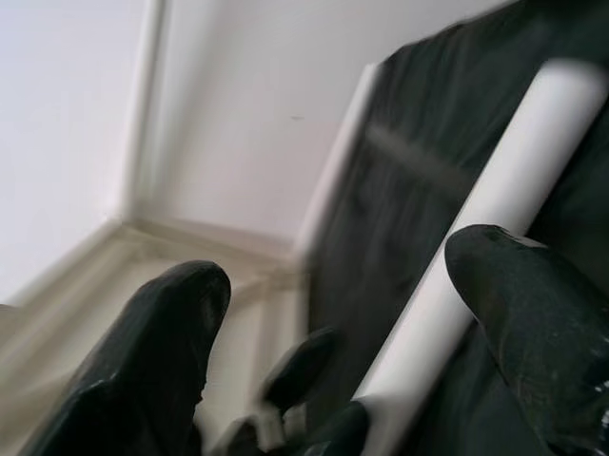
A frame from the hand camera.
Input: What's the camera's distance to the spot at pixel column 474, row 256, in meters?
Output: 0.088
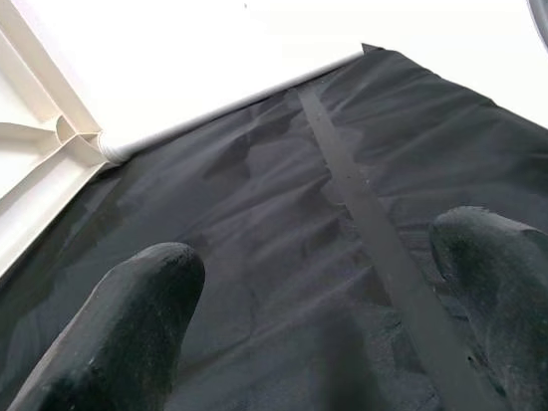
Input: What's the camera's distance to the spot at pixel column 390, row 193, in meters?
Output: 0.246
